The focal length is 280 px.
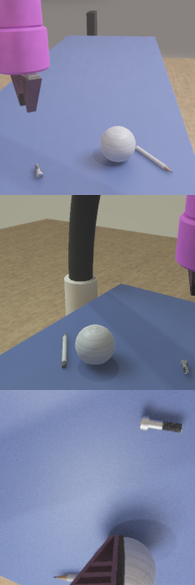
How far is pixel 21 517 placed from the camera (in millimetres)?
312

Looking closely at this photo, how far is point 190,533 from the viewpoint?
28.3 centimetres

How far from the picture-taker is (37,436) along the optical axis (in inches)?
9.72

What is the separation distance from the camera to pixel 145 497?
0.265 meters

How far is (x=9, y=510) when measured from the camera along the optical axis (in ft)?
1.014
